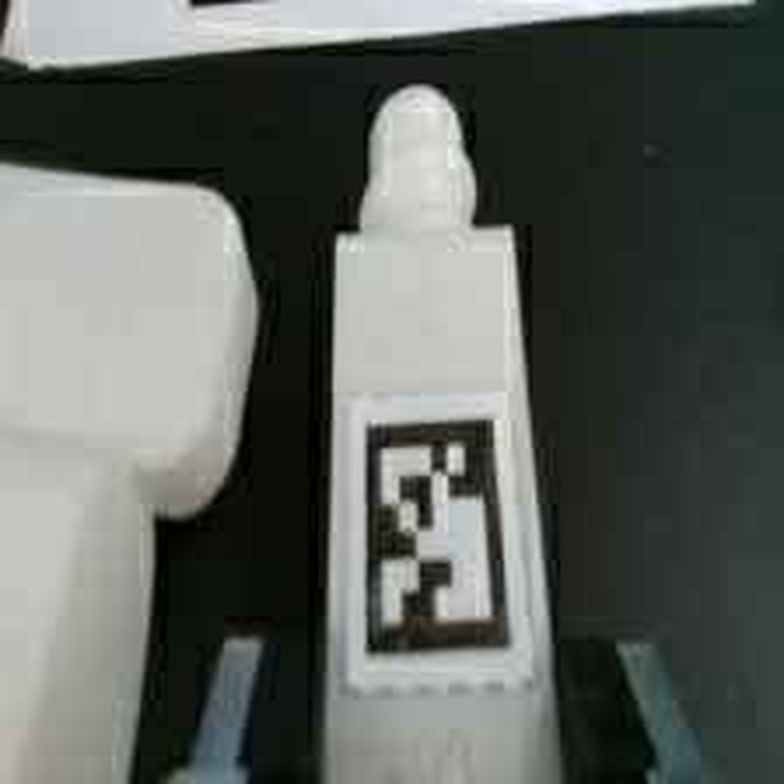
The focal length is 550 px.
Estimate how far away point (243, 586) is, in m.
0.108
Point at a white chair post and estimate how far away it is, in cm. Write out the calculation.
Location: (428, 351)
Edge pixels: (334, 435), (526, 435)
Apparent size = 526 - 334 = 192 px
Real size ≈ 2.7 cm
Distance = focal length × real size / apparent size = 550 × 2.7 / 192 = 7.7 cm
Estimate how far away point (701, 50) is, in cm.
14.9
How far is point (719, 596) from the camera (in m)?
0.106
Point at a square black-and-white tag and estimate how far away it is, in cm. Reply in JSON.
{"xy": [435, 526], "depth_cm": 7.2}
